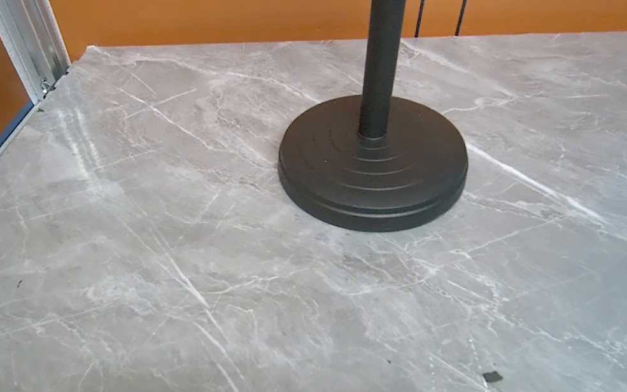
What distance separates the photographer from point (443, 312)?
0.207 meters

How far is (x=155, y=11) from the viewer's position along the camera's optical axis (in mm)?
414

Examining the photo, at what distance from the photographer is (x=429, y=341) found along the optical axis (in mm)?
196

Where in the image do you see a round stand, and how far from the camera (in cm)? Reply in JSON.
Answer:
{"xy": [373, 166], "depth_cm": 25.5}

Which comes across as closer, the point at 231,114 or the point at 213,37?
the point at 231,114

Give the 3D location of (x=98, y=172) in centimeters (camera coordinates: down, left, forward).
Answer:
(-1.5, 14.9, 27.8)

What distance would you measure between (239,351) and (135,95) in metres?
0.247

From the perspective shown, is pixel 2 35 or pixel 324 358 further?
pixel 2 35

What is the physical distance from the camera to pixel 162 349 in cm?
18.6

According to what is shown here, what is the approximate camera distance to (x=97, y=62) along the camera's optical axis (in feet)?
1.301

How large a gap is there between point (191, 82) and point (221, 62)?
3.8 cm

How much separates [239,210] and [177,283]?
0.193ft

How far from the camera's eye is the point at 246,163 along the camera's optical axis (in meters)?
0.287

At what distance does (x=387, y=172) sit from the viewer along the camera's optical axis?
0.827ft

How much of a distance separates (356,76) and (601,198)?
0.612 feet

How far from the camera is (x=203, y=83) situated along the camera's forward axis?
14.35 inches

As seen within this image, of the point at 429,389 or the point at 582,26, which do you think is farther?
the point at 582,26

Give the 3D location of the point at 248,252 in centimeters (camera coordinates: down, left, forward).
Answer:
(3.0, 3.7, 23.1)
